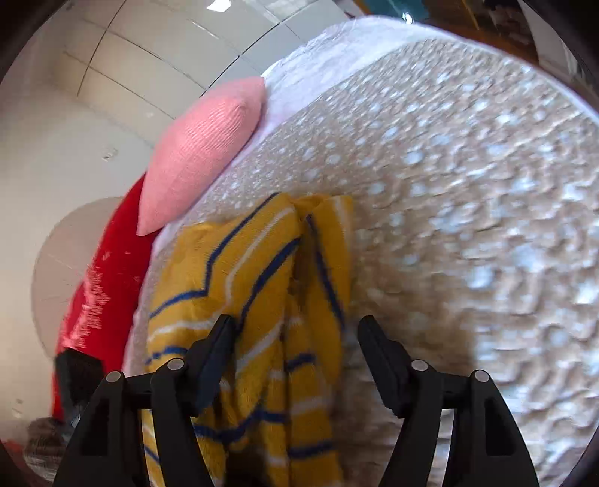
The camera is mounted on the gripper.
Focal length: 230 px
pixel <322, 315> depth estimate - 11.0 cm.
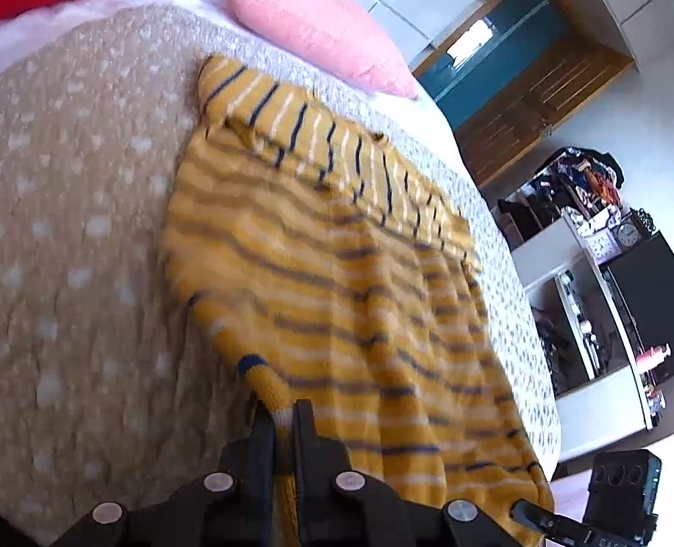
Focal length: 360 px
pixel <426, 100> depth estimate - 121.5 cm.
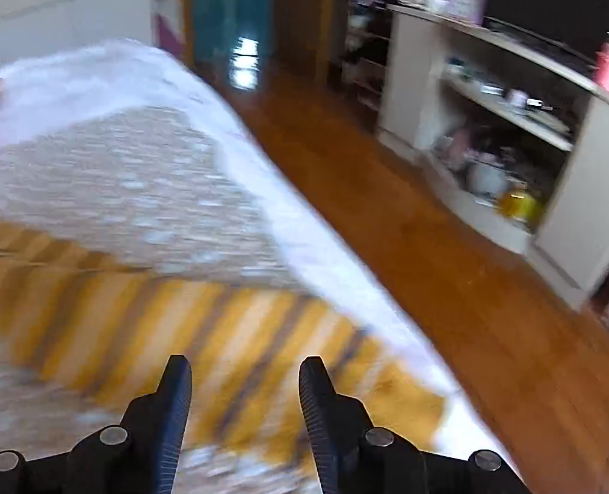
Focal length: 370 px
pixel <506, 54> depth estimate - 118.5 cm.
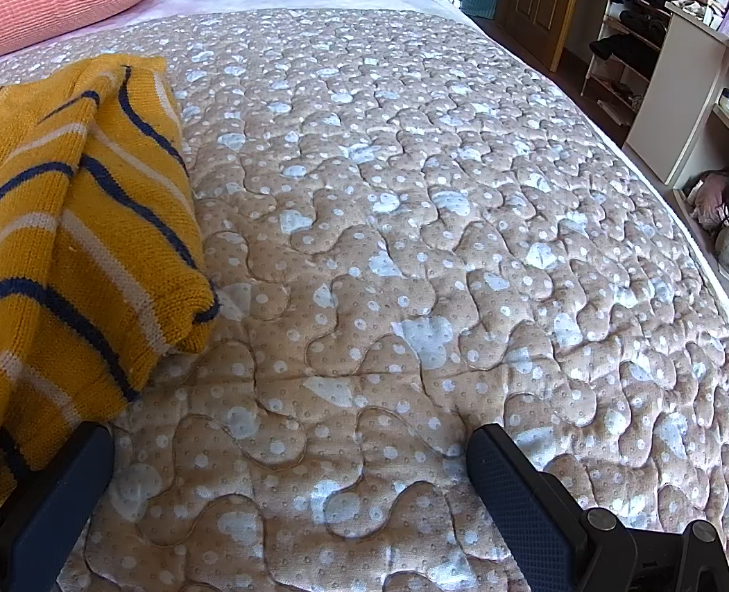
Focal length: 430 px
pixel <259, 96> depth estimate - 23.2 cm.
